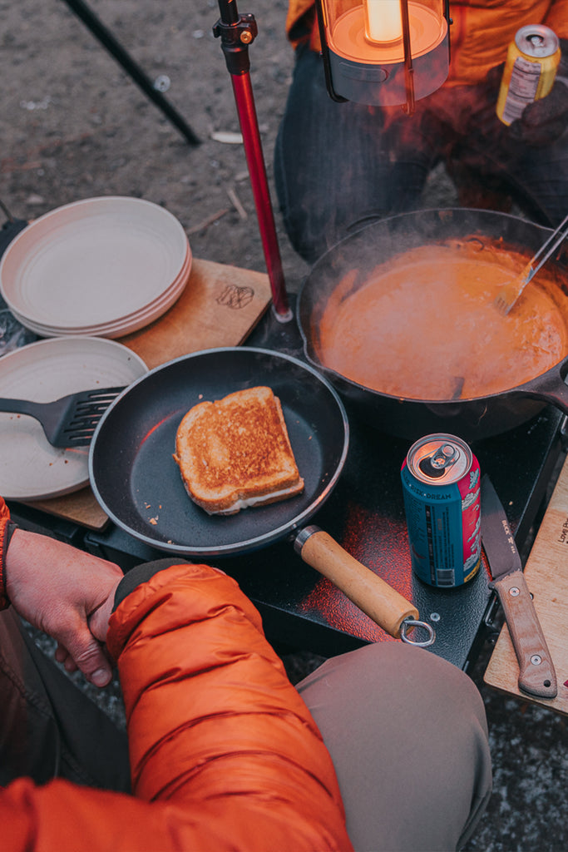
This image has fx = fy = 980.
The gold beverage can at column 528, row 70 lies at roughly 42in from the camera.
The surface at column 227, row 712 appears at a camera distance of 26in.
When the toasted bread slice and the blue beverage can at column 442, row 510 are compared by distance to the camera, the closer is the blue beverage can.
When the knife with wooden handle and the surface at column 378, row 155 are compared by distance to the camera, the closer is the knife with wooden handle.
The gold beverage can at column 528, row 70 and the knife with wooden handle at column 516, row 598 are 23in apart.
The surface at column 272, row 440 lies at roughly 35in from the camera.
